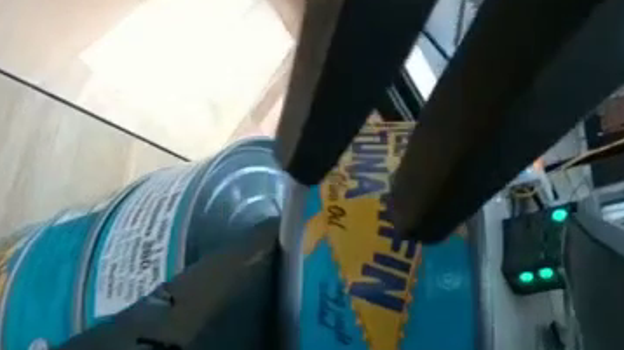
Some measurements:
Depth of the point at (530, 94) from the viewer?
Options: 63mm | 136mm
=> 63mm
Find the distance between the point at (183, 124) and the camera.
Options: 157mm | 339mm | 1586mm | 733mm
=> 339mm
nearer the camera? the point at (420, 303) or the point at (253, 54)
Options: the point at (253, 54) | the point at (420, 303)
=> the point at (420, 303)
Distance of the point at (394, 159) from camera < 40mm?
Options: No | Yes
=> No
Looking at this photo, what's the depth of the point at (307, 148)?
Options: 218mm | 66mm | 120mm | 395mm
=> 66mm
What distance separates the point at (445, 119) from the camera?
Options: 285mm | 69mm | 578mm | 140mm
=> 69mm
